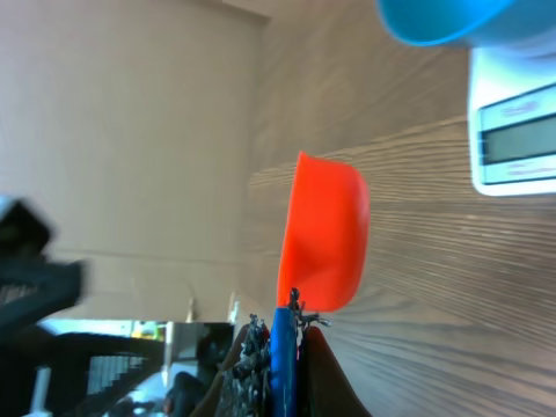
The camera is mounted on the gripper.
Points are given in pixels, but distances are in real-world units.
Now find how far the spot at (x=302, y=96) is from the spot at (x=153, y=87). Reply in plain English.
Approximately 37.6cm.
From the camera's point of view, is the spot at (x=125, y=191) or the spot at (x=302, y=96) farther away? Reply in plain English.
My answer is the spot at (x=125, y=191).
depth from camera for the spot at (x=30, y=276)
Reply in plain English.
The depth is 16.2cm.
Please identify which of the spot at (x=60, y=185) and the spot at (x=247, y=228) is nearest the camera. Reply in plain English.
The nearer one is the spot at (x=60, y=185).
